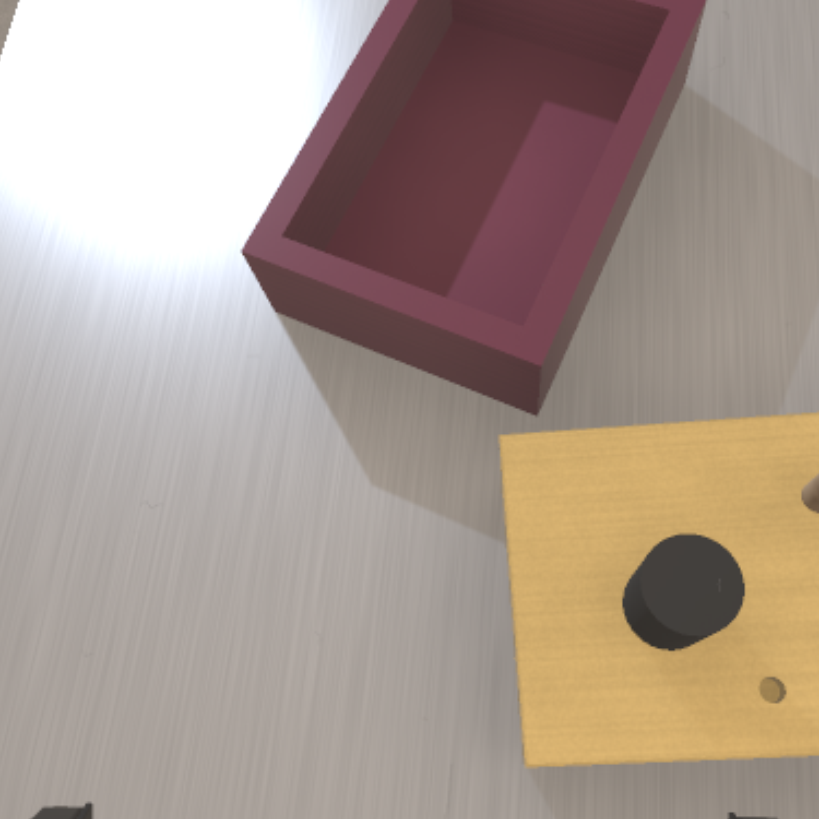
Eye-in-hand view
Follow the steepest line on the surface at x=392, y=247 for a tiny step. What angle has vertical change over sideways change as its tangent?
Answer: About 0 deg
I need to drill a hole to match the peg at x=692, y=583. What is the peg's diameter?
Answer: About 0.6 inches
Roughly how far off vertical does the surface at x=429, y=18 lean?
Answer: About 0 deg
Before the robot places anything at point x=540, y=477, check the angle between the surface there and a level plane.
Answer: About 0 deg
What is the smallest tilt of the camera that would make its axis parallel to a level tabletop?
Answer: About 69 deg
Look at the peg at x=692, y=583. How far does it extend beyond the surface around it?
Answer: About 1.0 inches
